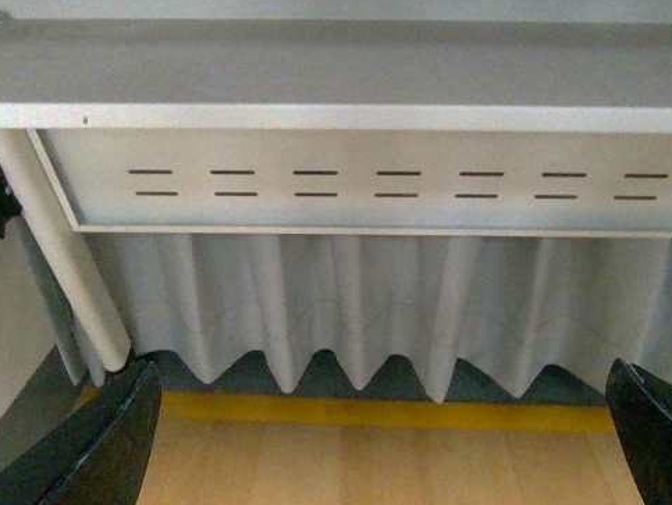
### Looking at this photo, what's the depth of point column 309, row 210 (mm)?
about 615 mm

### Looking at this photo, what's the depth of point column 306, row 164 (mm)?
about 575 mm

### Looking at this photo, what's the depth of point column 423, row 358 (mm)?
about 740 mm

### Looking at this photo, what's the depth of point column 354, row 295 (mm)?
about 687 mm

### Looking at this photo, what's the depth of point column 50, row 224 (mm)?
about 575 mm

### Looking at this photo, what's the depth of point column 258, row 230 (mm)?
about 615 mm

